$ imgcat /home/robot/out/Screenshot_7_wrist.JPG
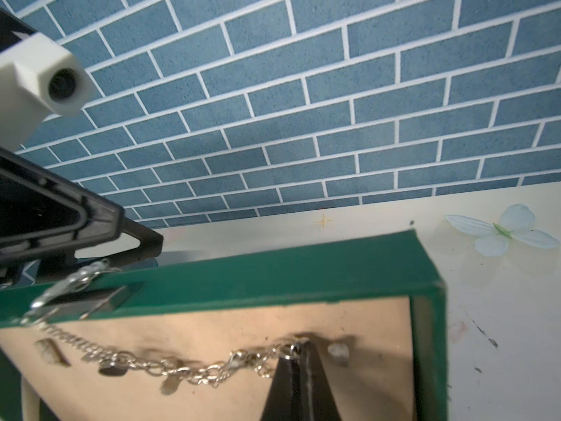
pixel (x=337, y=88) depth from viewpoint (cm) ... 34.0
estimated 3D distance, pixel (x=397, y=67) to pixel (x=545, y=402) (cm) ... 35.4
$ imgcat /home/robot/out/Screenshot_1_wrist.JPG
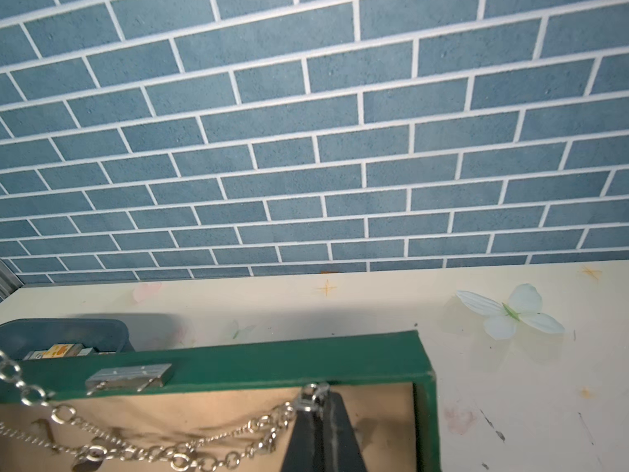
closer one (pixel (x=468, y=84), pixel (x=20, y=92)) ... pixel (x=468, y=84)
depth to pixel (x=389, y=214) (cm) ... 42.4
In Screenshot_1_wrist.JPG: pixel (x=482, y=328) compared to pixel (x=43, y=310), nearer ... pixel (x=482, y=328)
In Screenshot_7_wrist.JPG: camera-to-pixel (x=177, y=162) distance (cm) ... 48.0
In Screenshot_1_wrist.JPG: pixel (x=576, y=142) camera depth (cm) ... 33.7
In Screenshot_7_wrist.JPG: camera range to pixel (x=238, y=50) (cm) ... 34.1
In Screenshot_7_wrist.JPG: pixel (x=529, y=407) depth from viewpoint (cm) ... 18.0
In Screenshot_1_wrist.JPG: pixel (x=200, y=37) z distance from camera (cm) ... 33.6
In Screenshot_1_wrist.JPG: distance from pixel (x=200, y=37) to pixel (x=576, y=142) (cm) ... 46.3
